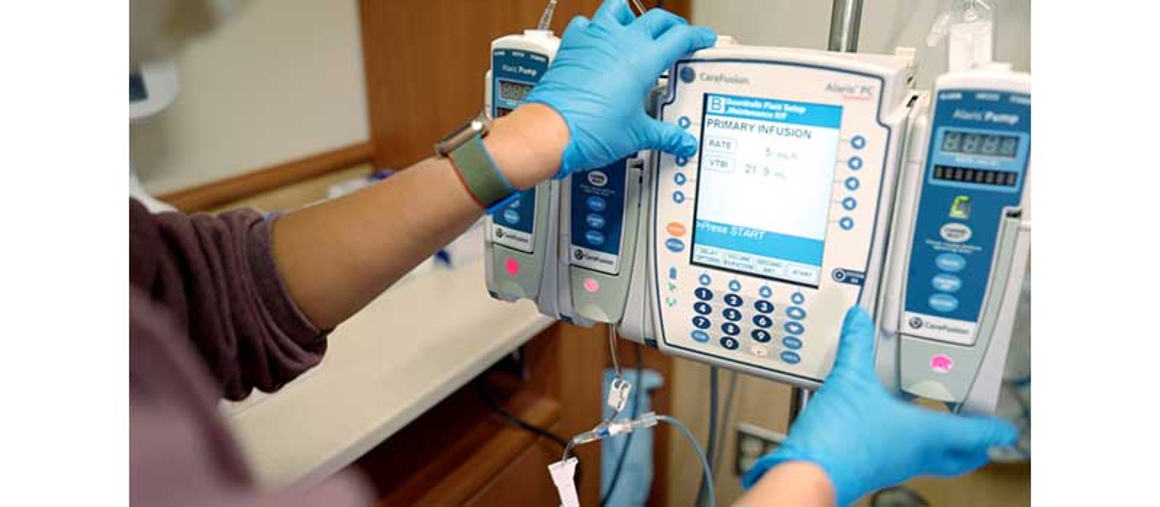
Compute the depth of the pump display screen seen at (x=764, y=186) in camera coordinates. Use a full sentence.

Along the camera's viewing axis, the pump display screen seen at (x=764, y=186) is 67.3 cm out.

Compute the depth of the infusion pump seen at (x=830, y=219) in camera coordinates. Use a full sentence.

Along the camera's viewing axis, the infusion pump seen at (x=830, y=219) is 65.6 cm out.

Compute the depth of the carefusion infusion pump seen at (x=959, y=241) in camera coordinates. Use a full sentence.

Along the camera's viewing axis, the carefusion infusion pump seen at (x=959, y=241) is 61.8 cm out.

Compute the depth of the spot at (x=340, y=274) in camera coordinates. Use a full sentence.

Along the camera's viewing axis, the spot at (x=340, y=274) is 74.5 cm out.

Compute the depth of the spot at (x=424, y=235) in camera coordinates. Use a full sentence.

Along the camera's viewing axis, the spot at (x=424, y=235) is 73.1 cm out.

Compute the depth of the spot at (x=731, y=128) in camera coordinates. Use a full sentence.

Along the camera's viewing axis, the spot at (x=731, y=128) is 67.6 cm out.

Camera distance of the spot at (x=906, y=15)? Use a full sentence.

The picture puts the spot at (x=906, y=15) at a depth of 95.1 cm.

Determine the distance from the carefusion infusion pump seen at (x=959, y=241) to the pump display screen seen at (x=764, y=186). Use a full sentence.

Between the carefusion infusion pump seen at (x=959, y=241) and the pump display screen seen at (x=764, y=186), the distance is 13.3 cm.

